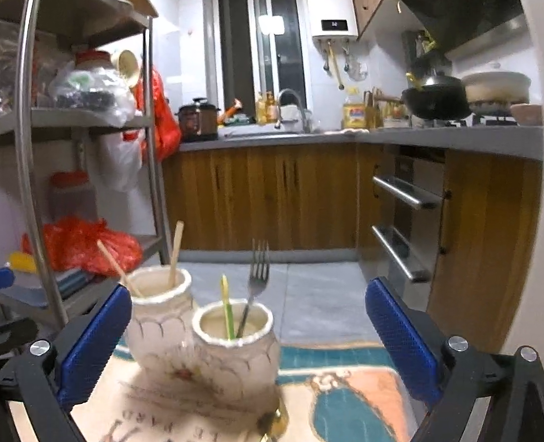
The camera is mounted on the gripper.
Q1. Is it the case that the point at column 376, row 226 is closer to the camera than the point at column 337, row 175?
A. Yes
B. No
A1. A

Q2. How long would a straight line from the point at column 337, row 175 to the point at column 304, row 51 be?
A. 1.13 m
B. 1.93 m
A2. A

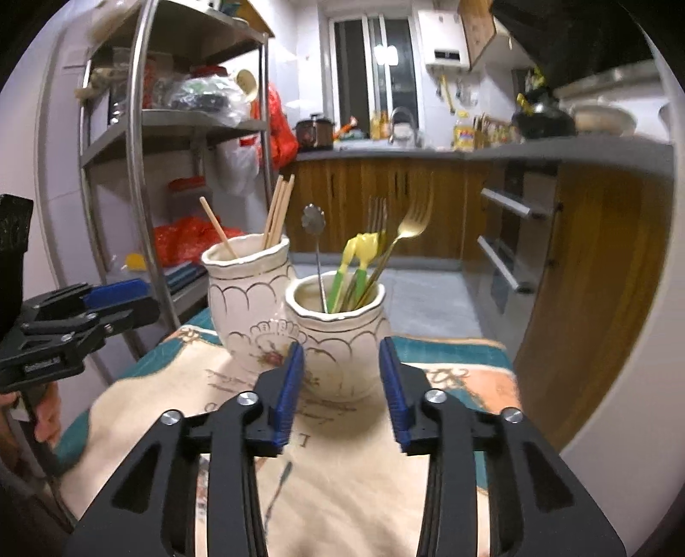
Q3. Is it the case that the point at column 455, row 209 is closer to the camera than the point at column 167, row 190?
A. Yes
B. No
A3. B

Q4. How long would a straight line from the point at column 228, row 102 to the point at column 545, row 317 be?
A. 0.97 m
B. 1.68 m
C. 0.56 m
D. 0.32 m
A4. A

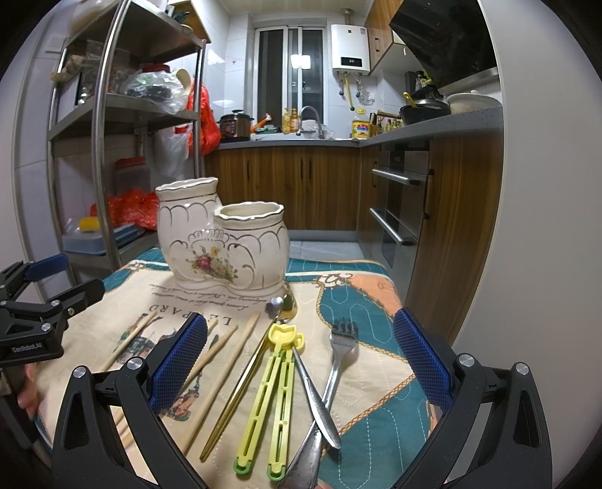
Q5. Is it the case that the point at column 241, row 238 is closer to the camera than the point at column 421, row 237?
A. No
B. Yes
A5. B

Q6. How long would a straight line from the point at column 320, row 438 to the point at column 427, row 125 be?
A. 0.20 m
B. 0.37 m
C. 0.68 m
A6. C

